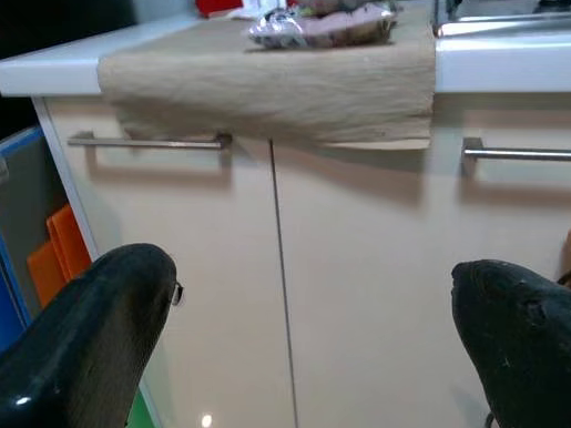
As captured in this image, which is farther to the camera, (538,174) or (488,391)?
(538,174)

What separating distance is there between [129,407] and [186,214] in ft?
1.599

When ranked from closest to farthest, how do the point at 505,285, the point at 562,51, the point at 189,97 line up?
the point at 505,285 < the point at 562,51 < the point at 189,97

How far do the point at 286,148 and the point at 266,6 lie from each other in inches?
14.16

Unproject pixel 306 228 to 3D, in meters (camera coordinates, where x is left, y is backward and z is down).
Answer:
(-0.024, -0.512, 0.017)

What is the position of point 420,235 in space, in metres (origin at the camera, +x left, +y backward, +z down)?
(-0.140, -0.466, 0.022)

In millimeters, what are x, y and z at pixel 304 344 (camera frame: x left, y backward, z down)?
(-26, -612, 179)

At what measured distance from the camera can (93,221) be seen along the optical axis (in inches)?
24.45

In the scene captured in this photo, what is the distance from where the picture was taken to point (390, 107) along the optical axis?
38.6 centimetres

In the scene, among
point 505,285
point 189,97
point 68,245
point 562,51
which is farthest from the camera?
point 68,245

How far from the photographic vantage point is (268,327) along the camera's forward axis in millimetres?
617

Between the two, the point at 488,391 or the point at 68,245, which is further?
the point at 68,245

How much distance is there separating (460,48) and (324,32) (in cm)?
11.2

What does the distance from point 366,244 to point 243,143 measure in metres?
0.174

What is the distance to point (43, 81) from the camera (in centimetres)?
51.4

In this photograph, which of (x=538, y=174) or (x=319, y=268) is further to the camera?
(x=319, y=268)

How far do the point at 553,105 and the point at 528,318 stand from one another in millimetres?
359

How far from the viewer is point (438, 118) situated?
40.1 centimetres

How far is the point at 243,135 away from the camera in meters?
0.472

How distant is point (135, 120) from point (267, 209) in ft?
0.581

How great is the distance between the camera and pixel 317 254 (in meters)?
0.525

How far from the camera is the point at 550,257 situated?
0.430 meters

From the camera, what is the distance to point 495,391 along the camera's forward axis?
85mm
